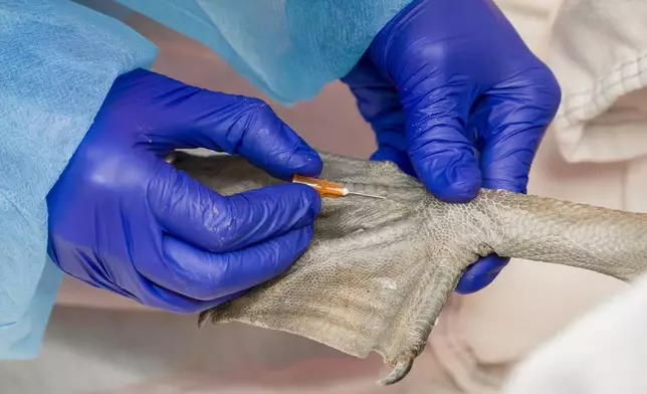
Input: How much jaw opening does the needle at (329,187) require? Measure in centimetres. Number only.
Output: 0.7
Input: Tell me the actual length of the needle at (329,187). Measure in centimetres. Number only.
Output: 4.1
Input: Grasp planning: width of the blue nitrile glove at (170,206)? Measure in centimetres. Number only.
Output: 9.4
